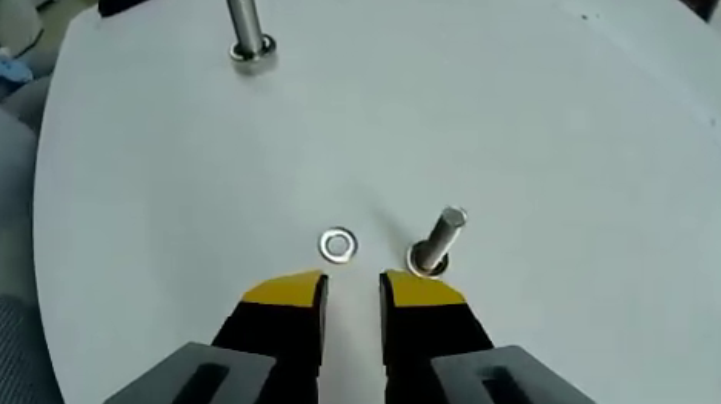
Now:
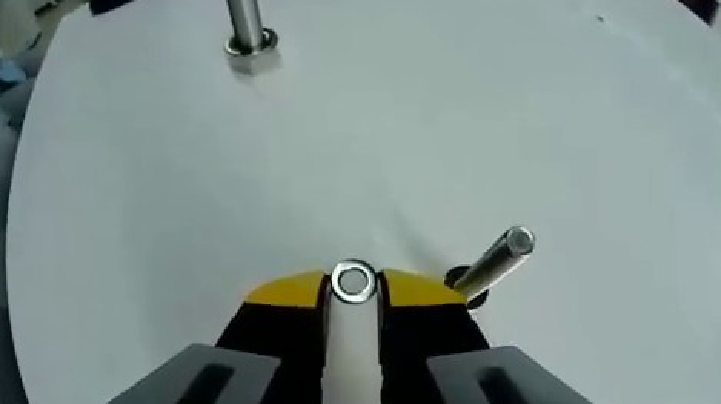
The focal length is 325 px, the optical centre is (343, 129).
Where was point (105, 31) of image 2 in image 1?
[113, 36]
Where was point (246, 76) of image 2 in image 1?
[248, 78]
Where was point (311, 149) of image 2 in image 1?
[305, 144]
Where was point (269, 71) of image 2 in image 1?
[269, 73]
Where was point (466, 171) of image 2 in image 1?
[438, 162]
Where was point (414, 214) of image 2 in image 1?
[390, 199]
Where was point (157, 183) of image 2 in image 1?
[173, 175]
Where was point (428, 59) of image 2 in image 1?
[411, 61]
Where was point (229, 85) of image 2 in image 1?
[232, 88]
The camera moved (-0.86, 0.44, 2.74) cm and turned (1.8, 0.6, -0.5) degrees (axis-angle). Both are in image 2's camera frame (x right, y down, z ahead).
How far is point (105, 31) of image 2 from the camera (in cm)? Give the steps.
In image 1: (113, 36)
Lens distortion: too large to triangulate
Depth by eye ≈ 28.5 cm
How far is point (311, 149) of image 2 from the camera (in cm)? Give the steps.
In image 1: (305, 144)
Lens distortion: small
With the camera's turn undone = (305, 144) rotated by (-1.8, -0.6, 0.5) degrees = (301, 154)
Shift in x = 301 - 311 = -10 px
Pixels from centre = 301 - 343 = -42 px
Depth = (focal length × move right - pixels from centre × move ahead) / shift = (325 × (-0.86) - (-42) × 2.74) / (-10) = (-279.5 - (-115.08)) / (-10) = -164.42 / (-10) = 16.4 cm
